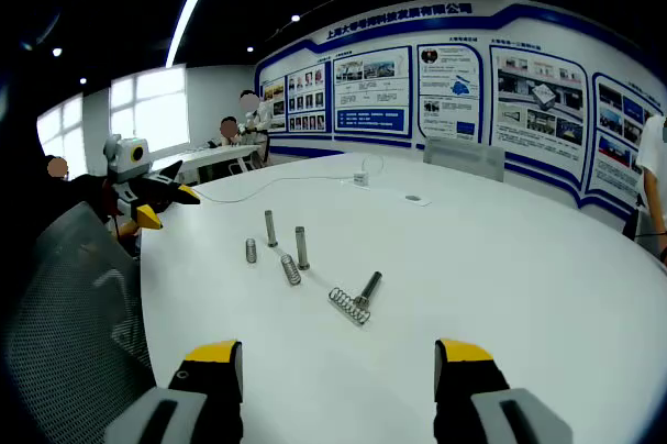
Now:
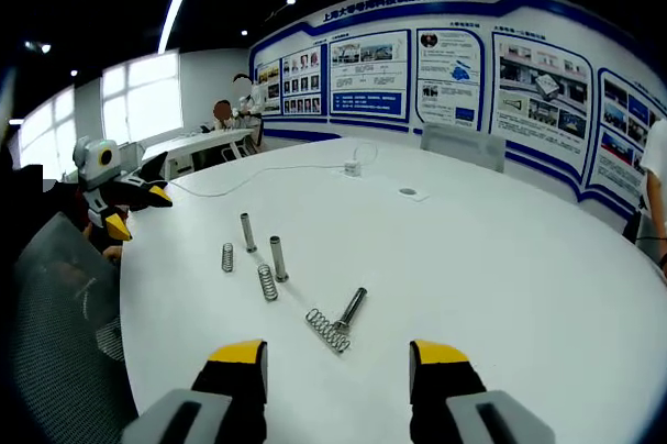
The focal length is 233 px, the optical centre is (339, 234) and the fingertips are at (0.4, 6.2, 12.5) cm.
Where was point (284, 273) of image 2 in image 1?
[305, 262]
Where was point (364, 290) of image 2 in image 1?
[379, 274]
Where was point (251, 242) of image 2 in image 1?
[273, 237]
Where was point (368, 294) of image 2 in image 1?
[382, 278]
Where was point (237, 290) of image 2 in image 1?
[261, 278]
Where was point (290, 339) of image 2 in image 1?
[311, 316]
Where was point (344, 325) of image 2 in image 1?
[364, 300]
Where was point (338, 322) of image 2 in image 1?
[359, 297]
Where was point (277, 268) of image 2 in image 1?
[300, 257]
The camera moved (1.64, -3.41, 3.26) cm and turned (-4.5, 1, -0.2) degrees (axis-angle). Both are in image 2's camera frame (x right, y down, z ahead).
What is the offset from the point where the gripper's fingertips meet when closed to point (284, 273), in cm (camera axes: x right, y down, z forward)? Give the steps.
In image 1: (305, 262)
Lens distortion: small
With the camera's turn undone = (305, 262) rotated by (4.5, -1, 0.2) degrees = (301, 243)
Disparity in y = 243 - 273 = -30 px
Pixels from centre = 243 - 234 = 9 px
Depth = (focal length * move down - pixels from centre * move ahead) / disparity = (233 * (-3.41) - 9 * 3.26) / (-30) = (-794.53 - 29.34) / (-30) = -823.87 / (-30) = 27.5 cm
Right of the camera ≈ -6.8 cm
Down from the camera ≈ 4.7 cm
From the fingertips = (right, down, depth) - fingertips = (-6.8, 4.7, 27.5) - (0.4, 6.2, 12.5) = (-7.2, -1.5, 15.0) cm
Between the fingers? no
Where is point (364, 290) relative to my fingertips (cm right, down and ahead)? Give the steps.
In image 1: (379, 274)
Lens distortion: small
With the camera's turn undone = (379, 274) rotated by (4.5, -1, 0.2) degrees = (374, 255)
Disparity in y = 255 - 290 = -35 px
Pixels from centre = 255 - 234 = 21 px
Depth = (focal length * move down - pixels from centre * move ahead) / disparity = (233 * (-3.41) - 21 * 3.26) / (-35) = (-794.53 - 68.46) / (-35) = -862.99 / (-35) = 24.7 cm
Right of the camera ≈ 2.7 cm
Down from the camera ≈ 6.1 cm
From the fingertips = (right, down, depth) - fingertips = (2.7, 6.1, 24.7) - (0.4, 6.2, 12.5) = (2.3, -0.1, 12.2) cm
Between the fingers? no
